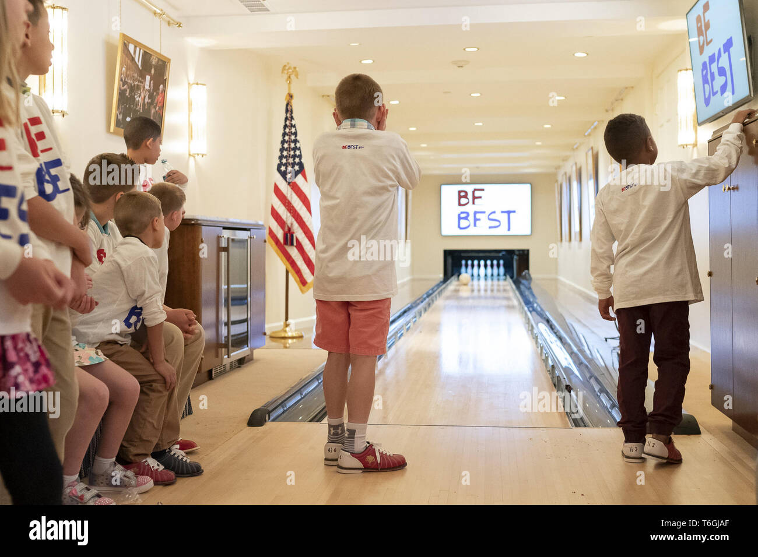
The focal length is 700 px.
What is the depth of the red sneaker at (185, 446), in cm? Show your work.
Edge pixels: (175, 443), (199, 449)
Physical size across the line of sight ≈ 9.1 cm
Size in the image = sqrt((199 - 175)^2 + (449 - 443)^2) = 25 px
Depth = focal length * physical size / size in the image = 700 * 9.1 / 25 = 254.8 cm
